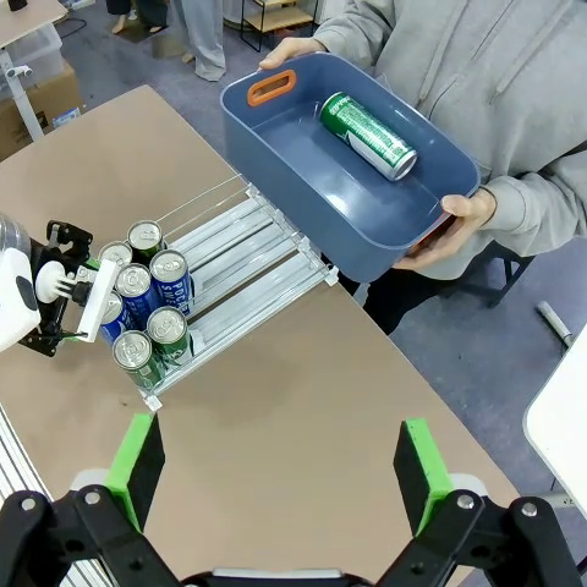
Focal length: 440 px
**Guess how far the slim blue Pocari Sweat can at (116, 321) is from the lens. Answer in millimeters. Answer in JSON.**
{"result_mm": 565}

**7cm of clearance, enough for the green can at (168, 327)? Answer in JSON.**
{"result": true}

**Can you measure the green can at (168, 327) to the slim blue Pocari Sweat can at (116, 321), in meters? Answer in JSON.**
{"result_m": 0.075}

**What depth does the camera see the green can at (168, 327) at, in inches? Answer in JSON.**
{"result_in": 21.9}

